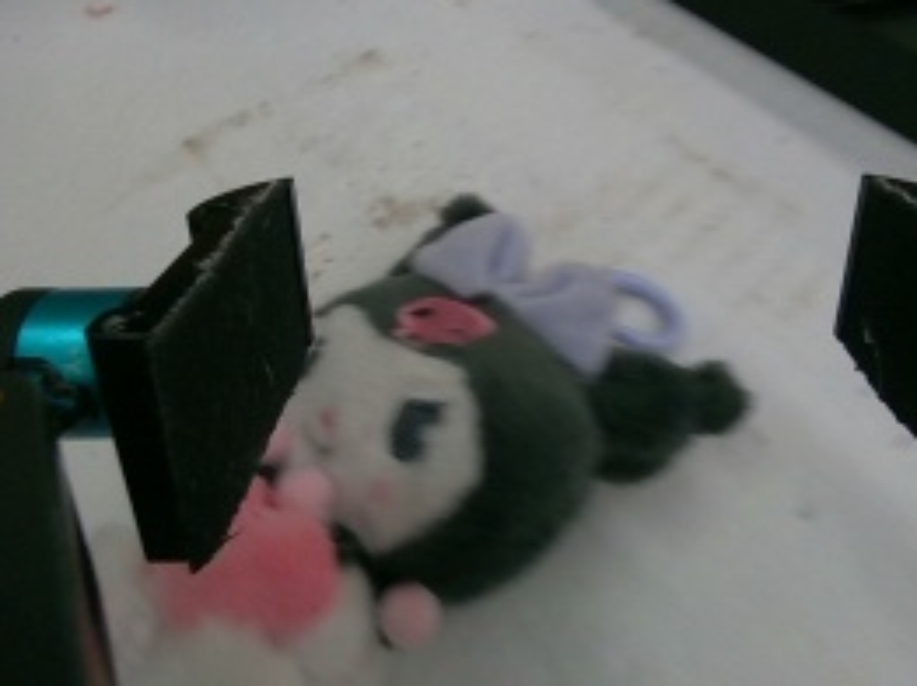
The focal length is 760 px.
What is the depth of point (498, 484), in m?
0.13
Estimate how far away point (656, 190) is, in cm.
23.4
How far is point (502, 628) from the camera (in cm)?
15.7
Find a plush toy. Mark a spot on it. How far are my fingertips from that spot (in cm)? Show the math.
Where the fingertips would meet: at (573, 309), depth ≈ 11.2 cm
Plush toy: at (484, 397), depth ≈ 13.3 cm
Ahead = object depth - fingertip depth = 13.3 - 11.2 = 2.1 cm
Right of the fingertips ≈ -1.4 cm
Down from the fingertips ≈ 1.7 cm
Distance = √(ahead² + right² + down²) = √(2.1² + (-1.4)² + 1.7²) = 3.0 cm
